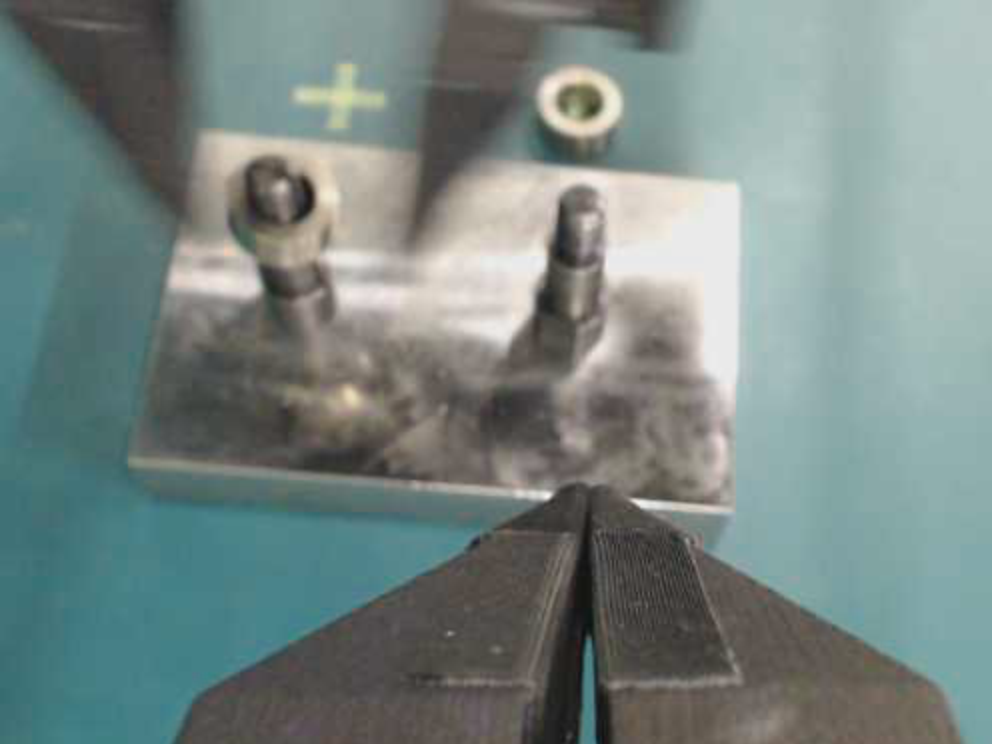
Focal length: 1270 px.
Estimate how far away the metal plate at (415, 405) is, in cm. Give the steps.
True span ≈ 15.0 cm
Opposite edges: (161, 310), (737, 362)
Apparent span = √((737 − 161)² + (362 − 310)²) = 578 px
Depth = focal length × true span ÷ apparent span = 1270 × 15.0 ÷ 578 = 33.0 cm
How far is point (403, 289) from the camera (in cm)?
33.6
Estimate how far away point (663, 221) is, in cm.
35.1
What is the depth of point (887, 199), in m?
0.389
